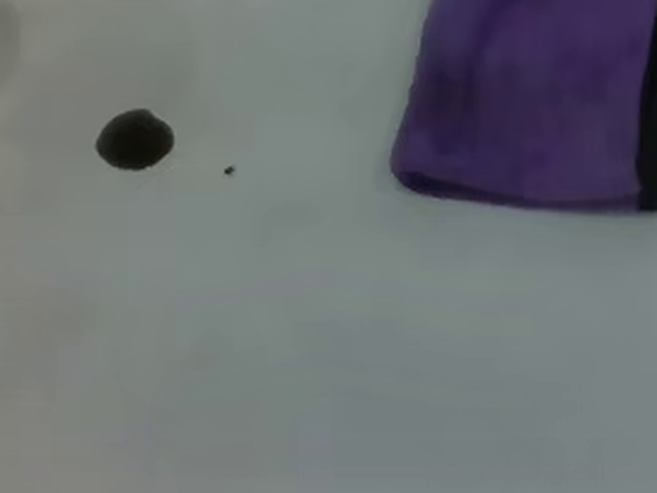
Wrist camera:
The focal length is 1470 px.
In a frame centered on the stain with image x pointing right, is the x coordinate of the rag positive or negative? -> positive
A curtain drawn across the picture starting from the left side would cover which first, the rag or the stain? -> the stain
